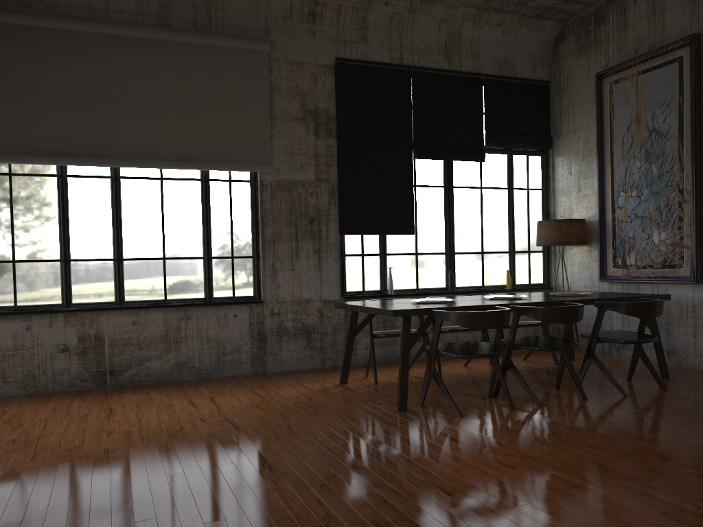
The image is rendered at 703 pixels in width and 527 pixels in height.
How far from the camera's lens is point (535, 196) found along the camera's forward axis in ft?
33.2

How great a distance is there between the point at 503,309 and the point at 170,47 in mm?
5360

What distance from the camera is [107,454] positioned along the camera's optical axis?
189 inches

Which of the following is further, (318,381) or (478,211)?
(478,211)

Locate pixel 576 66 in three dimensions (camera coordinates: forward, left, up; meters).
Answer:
(9.56, -3.53, 3.41)

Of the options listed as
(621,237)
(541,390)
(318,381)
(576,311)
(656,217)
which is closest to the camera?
(576,311)

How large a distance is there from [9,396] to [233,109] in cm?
449

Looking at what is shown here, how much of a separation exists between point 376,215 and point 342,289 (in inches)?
47.5

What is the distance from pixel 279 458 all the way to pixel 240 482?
0.53 metres

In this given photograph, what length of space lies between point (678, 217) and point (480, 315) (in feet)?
12.9

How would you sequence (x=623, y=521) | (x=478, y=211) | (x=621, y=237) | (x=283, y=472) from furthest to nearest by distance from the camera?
(x=478, y=211) > (x=621, y=237) > (x=283, y=472) > (x=623, y=521)

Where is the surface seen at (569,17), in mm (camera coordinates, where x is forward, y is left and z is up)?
(9585, -3433, 4186)

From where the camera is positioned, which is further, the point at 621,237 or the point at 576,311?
the point at 621,237

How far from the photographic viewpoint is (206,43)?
25.8ft

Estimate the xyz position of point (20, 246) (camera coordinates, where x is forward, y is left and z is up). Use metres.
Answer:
(7.30, 3.97, 0.45)

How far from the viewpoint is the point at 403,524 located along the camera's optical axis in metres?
3.36

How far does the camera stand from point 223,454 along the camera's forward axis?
15.5 ft

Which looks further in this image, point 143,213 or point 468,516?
point 143,213

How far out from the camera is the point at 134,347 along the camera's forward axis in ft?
25.3

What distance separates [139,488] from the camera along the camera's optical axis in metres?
4.03

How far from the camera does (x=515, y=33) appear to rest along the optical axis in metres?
9.70

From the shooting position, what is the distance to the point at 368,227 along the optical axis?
890 cm

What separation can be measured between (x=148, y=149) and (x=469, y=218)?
4882 mm
